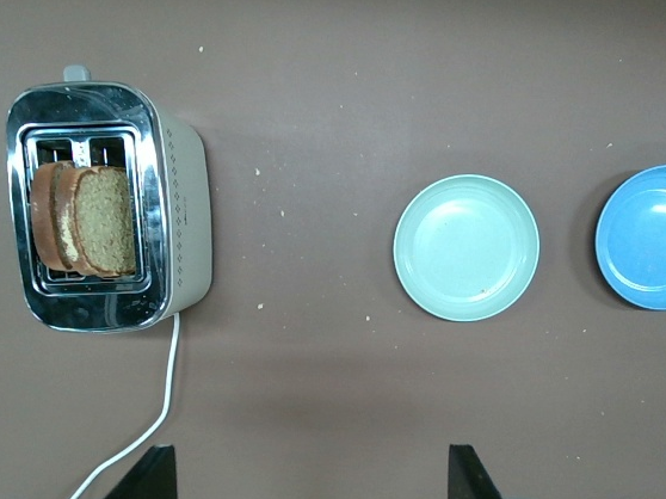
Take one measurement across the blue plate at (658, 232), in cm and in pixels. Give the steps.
Actual span ~ 19.5 cm
Opposite edges: (658, 167), (658, 309)
Apparent span = 309 - 167 = 142 px
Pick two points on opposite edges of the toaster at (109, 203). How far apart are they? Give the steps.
Actual span ~ 24.5 cm
Opposite edges: (101, 81), (119, 329)
Apparent span = sqrt((119 - 101)**2 + (329 - 81)**2) = 249 px
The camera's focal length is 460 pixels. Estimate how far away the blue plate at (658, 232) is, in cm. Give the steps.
Depth = focal length * actual span / apparent span = 460 * 19.5 / 142 = 63.2 cm
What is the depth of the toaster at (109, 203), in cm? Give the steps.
Depth = focal length * actual span / apparent span = 460 * 24.5 / 249 = 45.3 cm
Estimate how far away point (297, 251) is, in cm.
64.5
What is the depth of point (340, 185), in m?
0.64
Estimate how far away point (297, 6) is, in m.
0.61
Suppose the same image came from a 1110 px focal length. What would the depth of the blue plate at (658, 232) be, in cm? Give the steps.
Depth = focal length * actual span / apparent span = 1110 * 19.5 / 142 = 152.4 cm
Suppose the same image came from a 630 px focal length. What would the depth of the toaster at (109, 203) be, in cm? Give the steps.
Depth = focal length * actual span / apparent span = 630 * 24.5 / 249 = 62.0 cm
